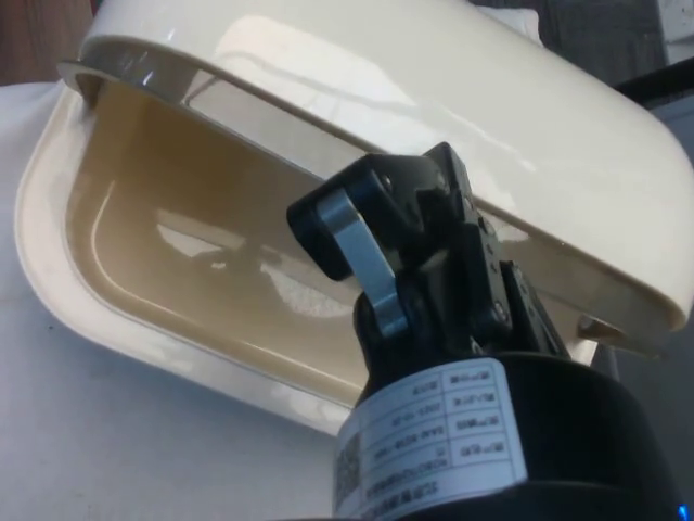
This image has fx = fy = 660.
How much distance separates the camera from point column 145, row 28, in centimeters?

Maybe 23.9 centimeters.

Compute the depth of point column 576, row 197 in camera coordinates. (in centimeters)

Around 28.4 centimeters.

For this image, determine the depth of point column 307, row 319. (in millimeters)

Close to 508 millimeters.

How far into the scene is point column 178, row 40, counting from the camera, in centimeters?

It's about 23.7 centimeters away.

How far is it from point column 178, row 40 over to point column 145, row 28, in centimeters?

They're about 1.3 centimeters apart.

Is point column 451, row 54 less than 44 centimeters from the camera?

Yep.

